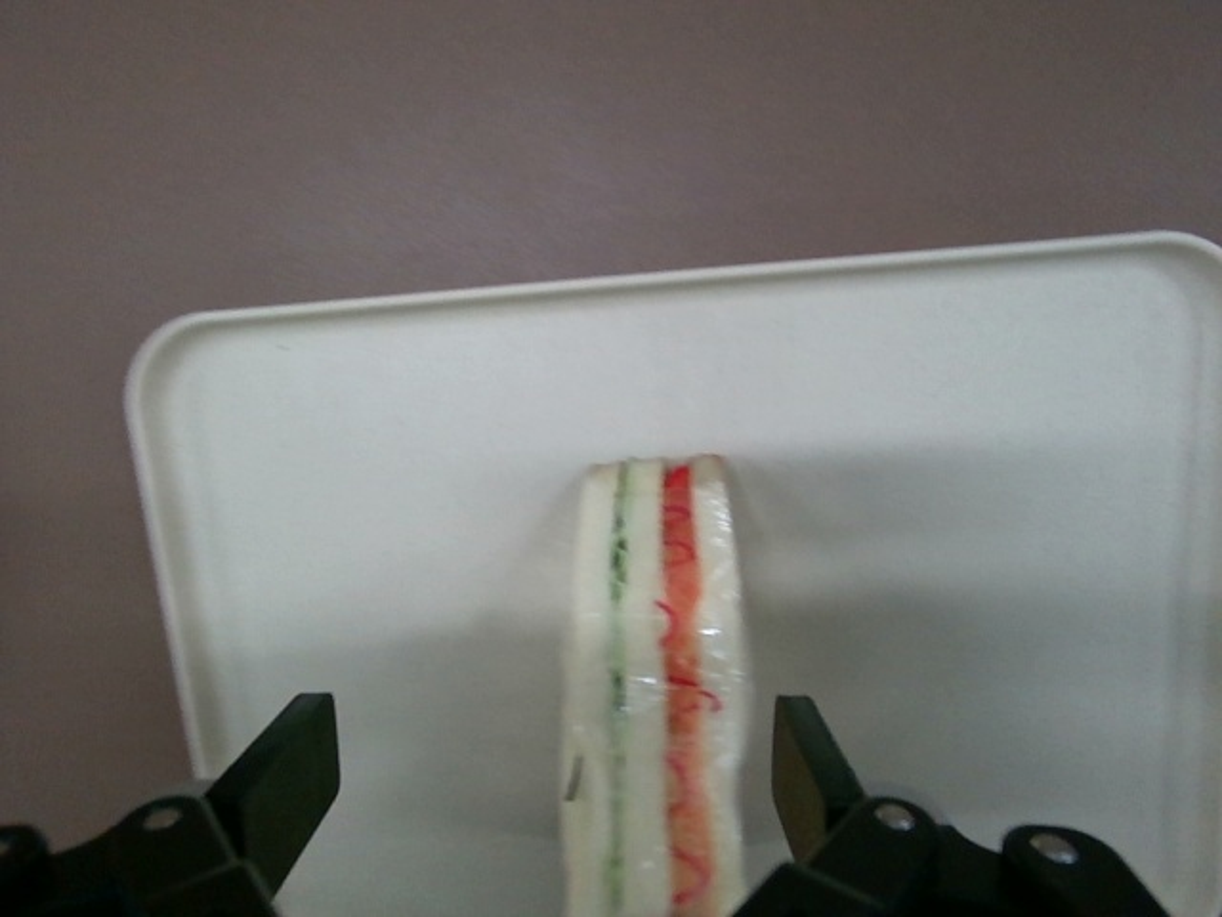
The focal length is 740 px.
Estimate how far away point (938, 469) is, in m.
0.26
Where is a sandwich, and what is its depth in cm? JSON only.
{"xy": [655, 652], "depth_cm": 19.0}
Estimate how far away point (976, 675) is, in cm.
26.9
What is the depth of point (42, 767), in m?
0.29
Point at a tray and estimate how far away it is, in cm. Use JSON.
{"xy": [382, 480], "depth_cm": 26.8}
